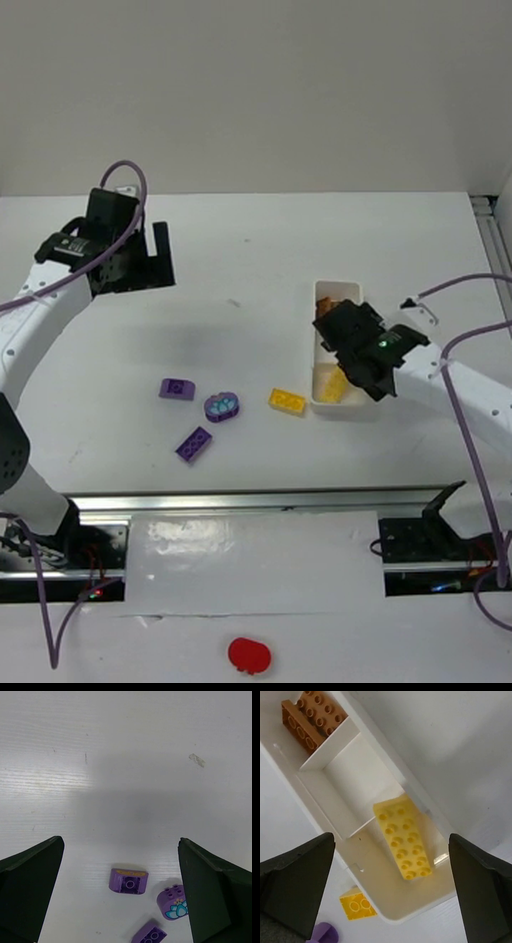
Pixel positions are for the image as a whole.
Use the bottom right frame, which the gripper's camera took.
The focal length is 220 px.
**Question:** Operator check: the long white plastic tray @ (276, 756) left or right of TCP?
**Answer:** left

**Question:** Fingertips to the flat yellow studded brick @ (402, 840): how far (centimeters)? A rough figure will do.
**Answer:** 6

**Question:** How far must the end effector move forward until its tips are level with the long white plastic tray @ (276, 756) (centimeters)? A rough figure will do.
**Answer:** 10

